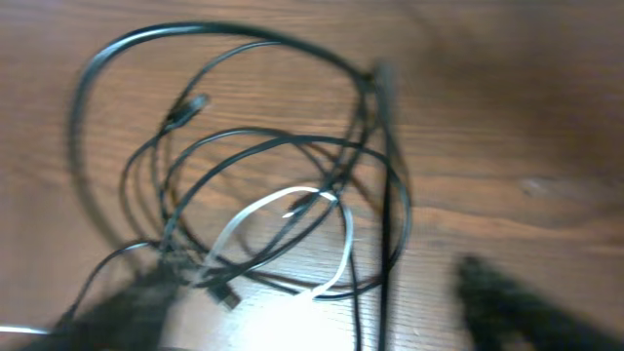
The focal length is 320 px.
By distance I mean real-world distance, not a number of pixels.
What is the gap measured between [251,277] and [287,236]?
5.1 cm

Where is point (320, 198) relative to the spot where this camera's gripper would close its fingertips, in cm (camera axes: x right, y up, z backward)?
(1.0, 1.3, -18.4)

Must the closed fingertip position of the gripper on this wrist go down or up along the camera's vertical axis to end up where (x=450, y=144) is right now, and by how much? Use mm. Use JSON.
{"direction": "up", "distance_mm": 59}

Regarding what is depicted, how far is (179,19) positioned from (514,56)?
31.6cm

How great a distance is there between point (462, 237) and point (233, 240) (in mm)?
198

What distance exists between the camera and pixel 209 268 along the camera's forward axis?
297 mm

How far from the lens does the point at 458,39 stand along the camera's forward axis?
264 millimetres

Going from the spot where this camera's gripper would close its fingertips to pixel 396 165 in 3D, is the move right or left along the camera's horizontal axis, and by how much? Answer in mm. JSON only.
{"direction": "right", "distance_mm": 74}

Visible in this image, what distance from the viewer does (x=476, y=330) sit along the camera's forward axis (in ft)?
0.275

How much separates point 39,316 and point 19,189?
0.143m

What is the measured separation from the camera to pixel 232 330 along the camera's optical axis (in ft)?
0.942

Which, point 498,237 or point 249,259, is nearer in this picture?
point 498,237

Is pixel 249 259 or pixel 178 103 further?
pixel 178 103

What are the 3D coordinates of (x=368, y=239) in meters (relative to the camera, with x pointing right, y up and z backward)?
(0.050, -0.055, -0.267)

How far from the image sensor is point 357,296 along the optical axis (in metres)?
0.265

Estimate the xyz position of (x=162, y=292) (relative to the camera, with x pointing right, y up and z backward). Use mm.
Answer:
(-40, -33, -87)

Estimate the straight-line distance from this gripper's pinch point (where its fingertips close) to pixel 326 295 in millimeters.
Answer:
190

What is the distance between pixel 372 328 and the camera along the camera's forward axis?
260 millimetres

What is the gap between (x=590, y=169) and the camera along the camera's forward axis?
235 mm

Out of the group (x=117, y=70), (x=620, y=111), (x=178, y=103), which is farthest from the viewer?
(x=117, y=70)

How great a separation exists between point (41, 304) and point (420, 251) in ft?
1.297

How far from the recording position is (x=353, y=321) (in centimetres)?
26.4

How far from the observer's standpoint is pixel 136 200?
0.321m

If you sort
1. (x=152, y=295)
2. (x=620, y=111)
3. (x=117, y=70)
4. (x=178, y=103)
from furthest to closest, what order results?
(x=117, y=70) → (x=178, y=103) → (x=620, y=111) → (x=152, y=295)

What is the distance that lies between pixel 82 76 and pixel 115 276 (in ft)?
0.731

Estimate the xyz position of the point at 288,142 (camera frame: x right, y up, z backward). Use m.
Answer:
(-0.019, 0.028, -0.290)
